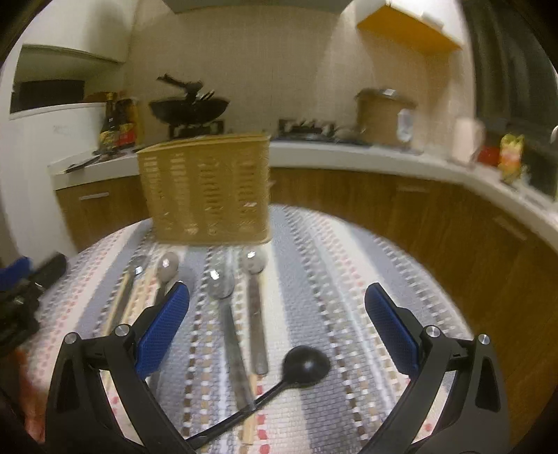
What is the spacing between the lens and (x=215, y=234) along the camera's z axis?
11.43 inches

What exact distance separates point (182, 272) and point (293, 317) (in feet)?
0.477

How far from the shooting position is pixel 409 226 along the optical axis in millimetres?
632

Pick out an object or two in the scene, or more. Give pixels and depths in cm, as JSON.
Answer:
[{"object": "yellow basket", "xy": [206, 196], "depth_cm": 26.3}, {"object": "black ladle", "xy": [305, 363], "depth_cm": 13.5}]

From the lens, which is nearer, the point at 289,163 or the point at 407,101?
the point at 289,163

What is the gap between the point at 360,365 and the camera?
0.144m

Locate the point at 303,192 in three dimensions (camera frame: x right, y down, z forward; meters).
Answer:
(0.064, -0.088, 0.533)

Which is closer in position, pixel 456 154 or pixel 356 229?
pixel 356 229

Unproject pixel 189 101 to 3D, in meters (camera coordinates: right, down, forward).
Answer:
(-0.264, -0.376, 0.524)

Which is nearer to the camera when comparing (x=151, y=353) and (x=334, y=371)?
(x=151, y=353)

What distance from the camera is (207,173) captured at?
0.810 ft

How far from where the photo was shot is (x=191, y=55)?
0.730m

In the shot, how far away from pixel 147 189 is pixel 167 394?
0.824 ft

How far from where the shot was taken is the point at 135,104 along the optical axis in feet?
2.506

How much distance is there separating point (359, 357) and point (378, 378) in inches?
1.07

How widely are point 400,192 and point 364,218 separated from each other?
13.9 cm

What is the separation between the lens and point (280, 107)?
3.009 ft

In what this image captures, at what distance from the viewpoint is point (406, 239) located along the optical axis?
25.91 inches
